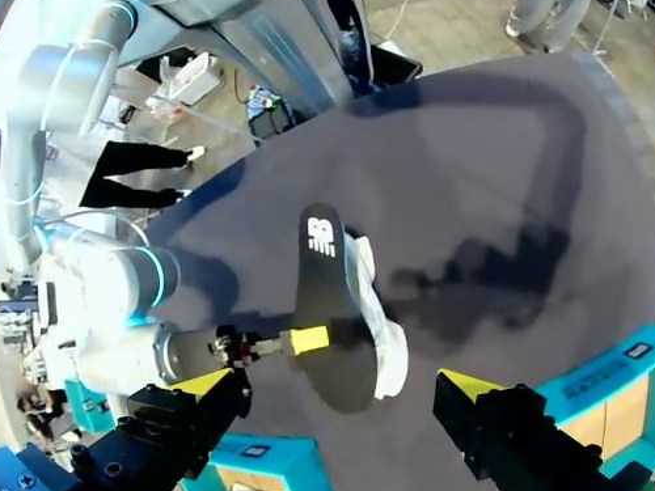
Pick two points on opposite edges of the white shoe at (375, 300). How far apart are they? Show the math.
Actual size ≈ 27.2 cm
Endpoints: (361, 237), (396, 394)
Apparent size = sqrt((396 - 361)^2 + (394 - 237)^2) = 161 px
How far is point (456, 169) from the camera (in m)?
0.44
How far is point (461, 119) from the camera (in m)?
0.43
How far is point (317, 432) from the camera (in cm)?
50.3
